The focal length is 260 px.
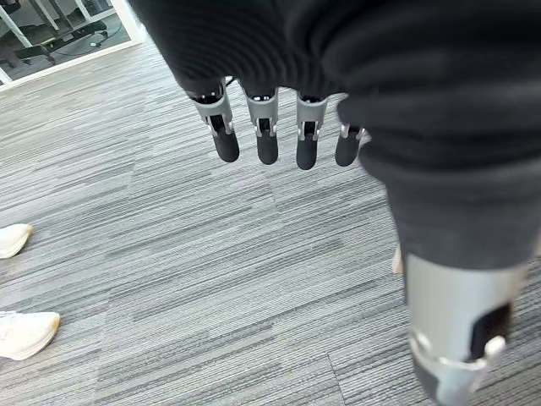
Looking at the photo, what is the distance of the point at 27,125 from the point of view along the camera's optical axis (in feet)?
3.744

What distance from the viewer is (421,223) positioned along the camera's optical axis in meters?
0.061

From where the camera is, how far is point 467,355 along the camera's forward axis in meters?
0.068

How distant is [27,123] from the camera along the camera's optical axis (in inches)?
45.17

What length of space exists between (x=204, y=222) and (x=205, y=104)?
543mm

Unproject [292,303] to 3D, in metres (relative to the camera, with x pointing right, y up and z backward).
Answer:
(0.028, -0.152, -0.471)

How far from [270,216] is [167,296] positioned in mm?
270

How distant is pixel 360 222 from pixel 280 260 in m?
0.184

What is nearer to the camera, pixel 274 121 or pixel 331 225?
pixel 274 121

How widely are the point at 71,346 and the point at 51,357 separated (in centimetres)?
4.3

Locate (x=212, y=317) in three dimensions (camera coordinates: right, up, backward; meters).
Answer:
(-0.117, -0.181, -0.483)

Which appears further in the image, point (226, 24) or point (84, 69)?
point (84, 69)

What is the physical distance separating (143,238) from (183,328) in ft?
0.880

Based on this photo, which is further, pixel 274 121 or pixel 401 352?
pixel 401 352

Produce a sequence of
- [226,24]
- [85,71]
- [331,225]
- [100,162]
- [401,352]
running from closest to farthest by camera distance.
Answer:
[226,24]
[401,352]
[331,225]
[100,162]
[85,71]

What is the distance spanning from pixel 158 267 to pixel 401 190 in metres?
0.599

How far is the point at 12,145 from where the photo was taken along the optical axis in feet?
3.457

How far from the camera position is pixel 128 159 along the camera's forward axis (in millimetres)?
864

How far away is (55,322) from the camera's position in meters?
0.523

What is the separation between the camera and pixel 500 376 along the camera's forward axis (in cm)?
36.6

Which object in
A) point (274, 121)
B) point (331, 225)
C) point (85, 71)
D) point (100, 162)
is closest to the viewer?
point (274, 121)

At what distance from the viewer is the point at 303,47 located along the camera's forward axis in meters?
0.063

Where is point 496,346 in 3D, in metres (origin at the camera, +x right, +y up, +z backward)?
(0.055, -0.032, -0.066)
